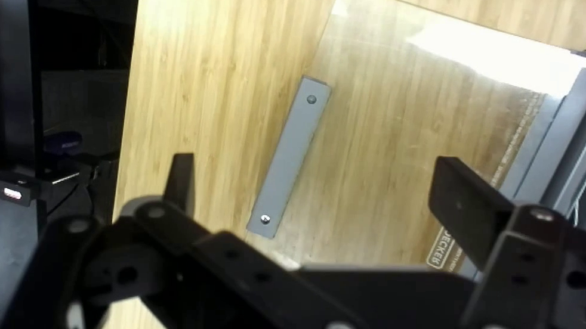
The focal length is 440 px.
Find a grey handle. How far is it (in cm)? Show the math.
Pixel: (288, 160)
Opposite edges: (259, 234), (318, 80)
Apparent span = √((318 − 259)² + (234 − 80)²) = 165 px
Actual span ≈ 12.9 cm
Depth = focal length × actual span ÷ apparent span = 440 × 12.9 ÷ 165 = 34.4 cm
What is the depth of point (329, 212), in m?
0.39
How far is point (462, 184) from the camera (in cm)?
13.9
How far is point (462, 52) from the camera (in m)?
0.35
